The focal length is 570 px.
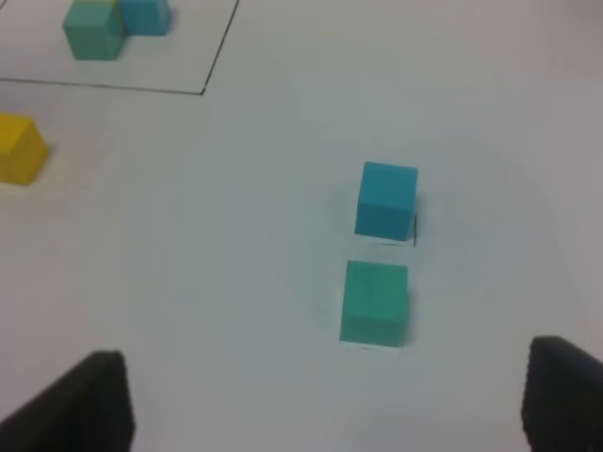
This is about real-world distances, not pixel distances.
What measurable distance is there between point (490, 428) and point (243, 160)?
0.280 meters

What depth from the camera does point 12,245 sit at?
0.432m

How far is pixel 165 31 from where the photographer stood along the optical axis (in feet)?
1.951

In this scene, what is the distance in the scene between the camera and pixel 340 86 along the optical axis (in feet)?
1.806

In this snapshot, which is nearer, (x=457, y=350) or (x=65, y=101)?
(x=457, y=350)

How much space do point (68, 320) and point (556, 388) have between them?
1.168 feet

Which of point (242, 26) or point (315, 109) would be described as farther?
point (242, 26)

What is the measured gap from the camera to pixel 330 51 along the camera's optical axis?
0.584 m

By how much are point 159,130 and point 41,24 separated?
0.713 ft

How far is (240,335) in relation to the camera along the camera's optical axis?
0.387 metres

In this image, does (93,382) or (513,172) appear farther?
(513,172)

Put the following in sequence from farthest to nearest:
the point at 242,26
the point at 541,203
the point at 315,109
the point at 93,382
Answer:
1. the point at 242,26
2. the point at 315,109
3. the point at 541,203
4. the point at 93,382

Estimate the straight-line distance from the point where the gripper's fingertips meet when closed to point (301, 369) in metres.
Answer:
0.259

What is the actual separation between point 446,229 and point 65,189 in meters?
0.305

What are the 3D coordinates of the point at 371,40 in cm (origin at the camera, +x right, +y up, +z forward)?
(7.0, 19.2, 59.5)

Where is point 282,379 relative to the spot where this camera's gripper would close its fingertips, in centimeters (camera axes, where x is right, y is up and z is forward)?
(-1.6, -6.8, 24.7)

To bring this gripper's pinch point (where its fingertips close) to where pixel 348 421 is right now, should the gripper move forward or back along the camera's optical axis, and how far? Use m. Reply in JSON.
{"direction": "forward", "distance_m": 0.231}

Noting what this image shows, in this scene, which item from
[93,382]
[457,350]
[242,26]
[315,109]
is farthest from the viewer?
[242,26]

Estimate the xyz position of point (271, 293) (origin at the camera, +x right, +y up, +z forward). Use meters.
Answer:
(-0.023, -0.047, 0.407)

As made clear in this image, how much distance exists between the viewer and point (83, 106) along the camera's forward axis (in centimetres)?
52.9

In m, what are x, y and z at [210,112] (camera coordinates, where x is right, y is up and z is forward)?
(-0.085, 0.105, 0.526)

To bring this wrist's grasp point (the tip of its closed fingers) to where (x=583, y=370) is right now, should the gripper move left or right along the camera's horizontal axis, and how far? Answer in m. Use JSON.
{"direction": "right", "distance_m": 0.045}

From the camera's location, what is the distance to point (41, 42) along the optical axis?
58.8 cm

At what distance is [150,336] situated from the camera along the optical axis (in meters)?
0.386

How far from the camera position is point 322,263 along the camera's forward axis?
1.389 ft

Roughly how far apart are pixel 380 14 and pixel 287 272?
346 millimetres

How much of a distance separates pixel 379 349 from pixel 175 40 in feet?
1.276
